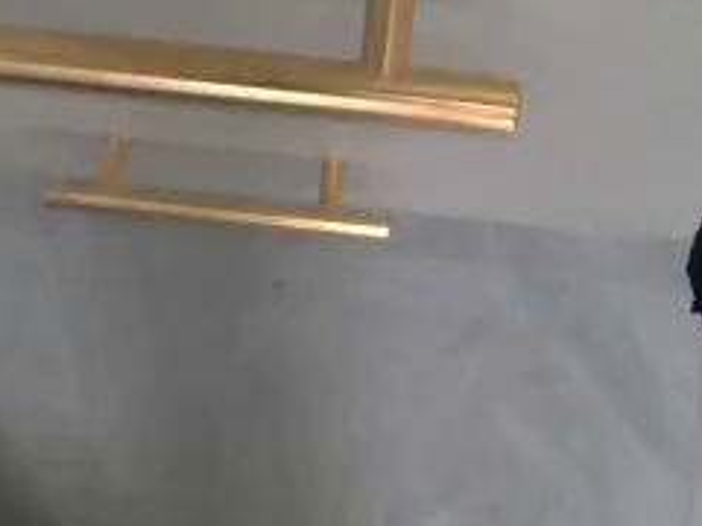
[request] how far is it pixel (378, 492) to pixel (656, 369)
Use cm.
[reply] about 18 cm
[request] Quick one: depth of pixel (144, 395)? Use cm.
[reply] about 57 cm
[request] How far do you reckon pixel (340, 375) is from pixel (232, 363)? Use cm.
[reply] about 7 cm
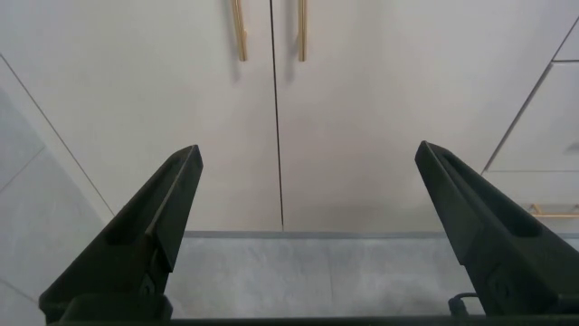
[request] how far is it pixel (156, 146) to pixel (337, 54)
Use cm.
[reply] about 33 cm
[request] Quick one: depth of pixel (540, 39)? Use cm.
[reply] about 37 cm
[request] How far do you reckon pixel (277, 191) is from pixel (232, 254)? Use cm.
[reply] about 27 cm
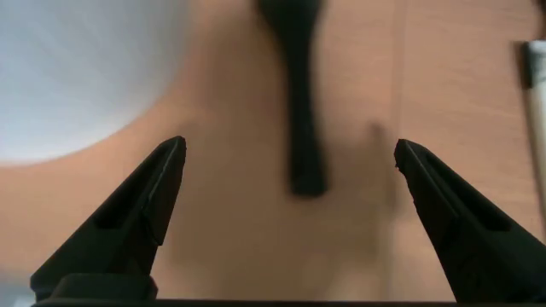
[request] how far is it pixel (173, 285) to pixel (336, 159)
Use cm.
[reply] about 10 cm
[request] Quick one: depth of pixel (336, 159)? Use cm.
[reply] about 15 cm
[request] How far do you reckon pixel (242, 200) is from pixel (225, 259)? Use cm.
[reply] about 3 cm
